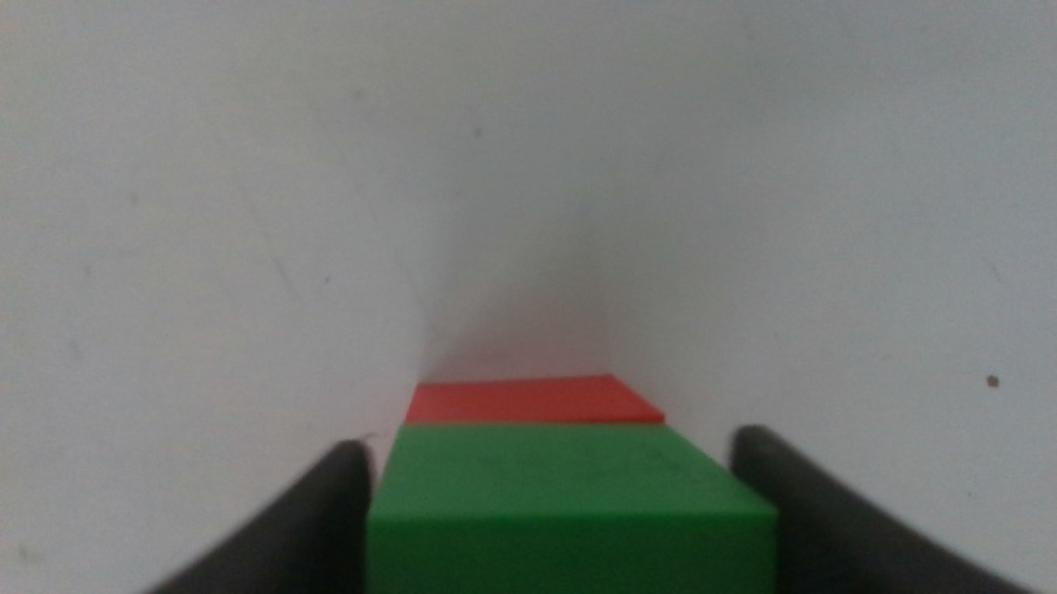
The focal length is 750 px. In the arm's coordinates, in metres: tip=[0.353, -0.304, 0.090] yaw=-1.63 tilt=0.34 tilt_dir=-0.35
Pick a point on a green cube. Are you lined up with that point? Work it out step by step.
Green cube: at (562, 505)
Going straight down, the gripper lands at: (560, 480)
Gap right in the picture: about -0.002 m
Gap up in the picture: about 0.004 m
Picture right, in the arm's axes = (cos(yaw), sin(yaw)) = (cos(-1.63), sin(-1.63)) = (-0.059, -0.998)
Picture up, in the arm's axes = (-sin(yaw), cos(yaw)) = (0.998, -0.059)
Move = gap right * picture right + gap up * picture up = -0.002 * (-0.059, -0.998) + 0.004 * (0.998, -0.059) = (0.004, 0.002) m
New position = tip + move = (0.353, -0.304) + (0.004, 0.002) = (0.357, -0.302) m
Distance to move = sqrt(0.004^2 + 0.002^2) = 0.004 m
Lined up (within 0.02 m)? 0.004 < 0.02, so yes
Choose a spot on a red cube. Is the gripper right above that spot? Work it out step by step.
Red cube: at (529, 401)
Going straight down, the gripper lands at: (560, 480)
Gap right in the picture: about 0.000 m
Gap up in the picture: about 0.004 m
Picture right, in the arm's axes = (cos(yaw), sin(yaw)) = (cos(-1.63), sin(-1.63)) = (-0.059, -0.998)
Picture up, in the arm's axes = (-sin(yaw), cos(yaw)) = (0.998, -0.059)
Move = gap right * picture right + gap up * picture up = 0.000 * (-0.059, -0.998) + 0.004 * (0.998, -0.059) = (0.004, 0.000) m
New position = tip + move = (0.353, -0.304) + (0.004, 0.000) = (0.357, -0.304) m
Distance to move = sqrt(0.004^2 + 0.000^2) = 0.004 m
Lined up (within 0.02 m)? 0.004 < 0.02, so yes
